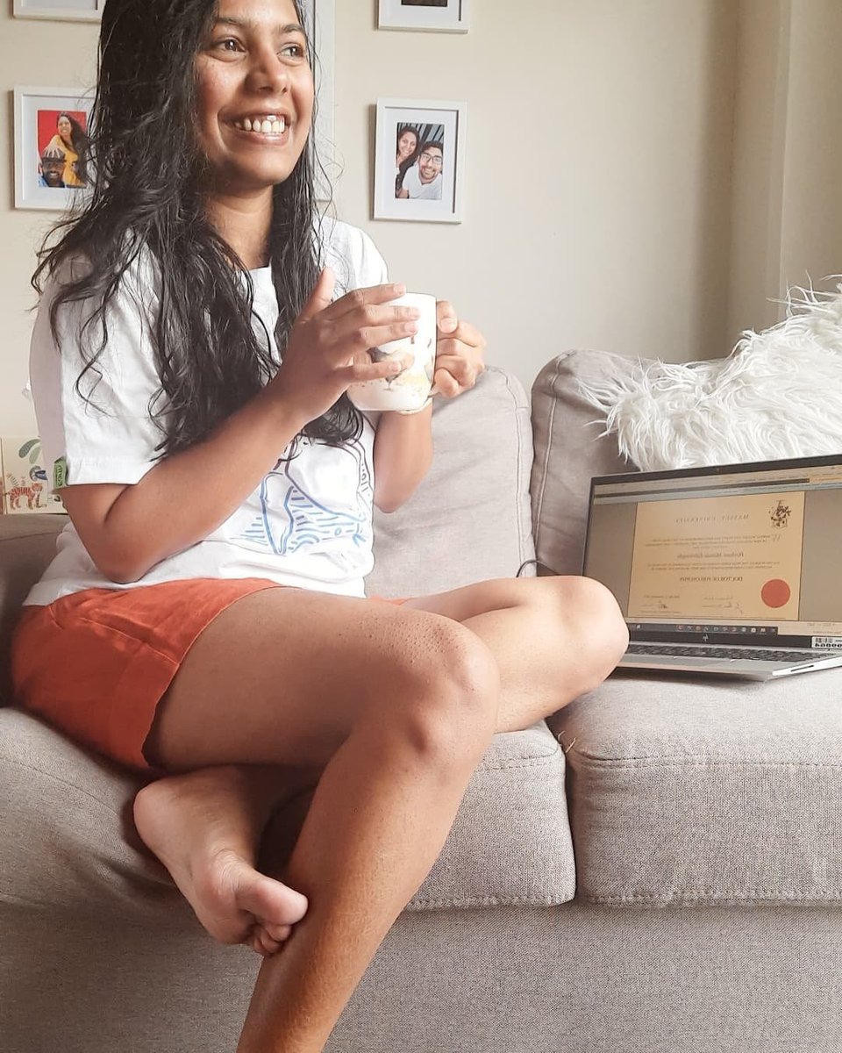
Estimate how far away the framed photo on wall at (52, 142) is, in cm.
213.7
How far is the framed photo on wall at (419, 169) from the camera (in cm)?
219.7
